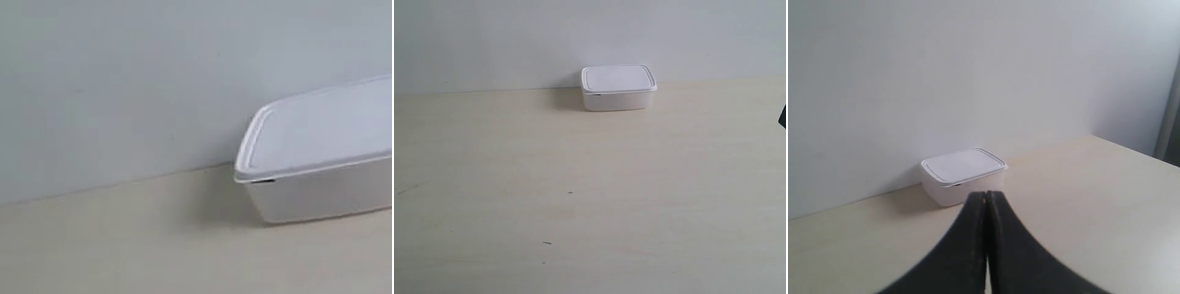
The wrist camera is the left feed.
Prompt: Any idea how far point (x=113, y=48) is from the white container at (x=344, y=149)? A rough figure will do.
Response: Looks like 11 in.

Prompt: What's the camera depth reading for the white container at (x=344, y=149)? A rough figure will do.
Response: I'd estimate 22 in.

Prompt: Measure the straight-line distance from point (x=241, y=261) to point (x=172, y=289). A rough figure will do.
Response: Looks like 3 in.

Prompt: depth of point (x=172, y=289)
A rough figure will do.
Response: Looks like 24 in.

